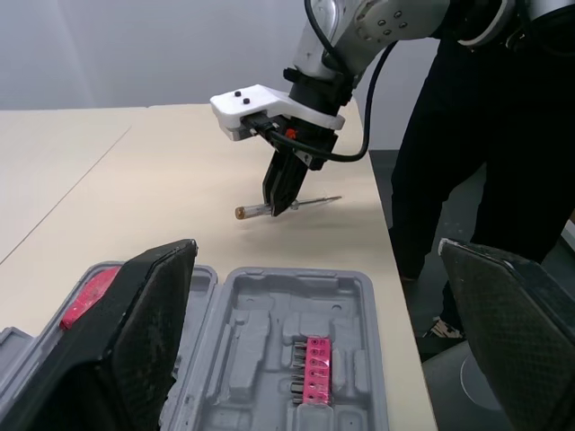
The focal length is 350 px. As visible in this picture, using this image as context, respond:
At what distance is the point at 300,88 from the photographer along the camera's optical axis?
0.301 m

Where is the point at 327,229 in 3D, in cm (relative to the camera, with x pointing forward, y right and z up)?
(36.2, 4.1, -1.2)

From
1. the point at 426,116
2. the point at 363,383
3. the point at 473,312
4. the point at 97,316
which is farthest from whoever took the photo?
the point at 426,116

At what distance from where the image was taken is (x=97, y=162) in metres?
0.504

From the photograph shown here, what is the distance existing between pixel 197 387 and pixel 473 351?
0.185 m

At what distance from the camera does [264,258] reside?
1.089 ft

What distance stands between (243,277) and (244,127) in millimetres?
122

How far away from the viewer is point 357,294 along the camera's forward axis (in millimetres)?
283

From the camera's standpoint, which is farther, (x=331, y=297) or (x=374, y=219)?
(x=374, y=219)

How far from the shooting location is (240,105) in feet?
0.922

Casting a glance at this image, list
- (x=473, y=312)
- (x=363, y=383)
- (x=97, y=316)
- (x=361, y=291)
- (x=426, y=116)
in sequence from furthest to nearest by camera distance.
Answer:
1. (x=426, y=116)
2. (x=361, y=291)
3. (x=363, y=383)
4. (x=473, y=312)
5. (x=97, y=316)

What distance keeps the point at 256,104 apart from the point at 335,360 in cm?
19.9

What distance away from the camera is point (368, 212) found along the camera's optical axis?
1.252 feet

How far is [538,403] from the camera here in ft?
0.211

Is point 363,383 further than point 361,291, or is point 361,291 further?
point 361,291

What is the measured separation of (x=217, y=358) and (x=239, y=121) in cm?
17.6

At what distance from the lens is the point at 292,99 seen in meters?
0.303

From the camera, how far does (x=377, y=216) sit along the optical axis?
376mm

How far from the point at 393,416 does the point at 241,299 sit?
0.446 ft

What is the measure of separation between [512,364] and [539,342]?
0.010 m

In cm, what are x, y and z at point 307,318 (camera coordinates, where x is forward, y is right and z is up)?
(26.0, 1.5, -7.4)

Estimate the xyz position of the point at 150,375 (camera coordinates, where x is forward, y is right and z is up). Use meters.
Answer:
(0.068, -0.026, -0.030)

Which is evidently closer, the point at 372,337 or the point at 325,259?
the point at 372,337
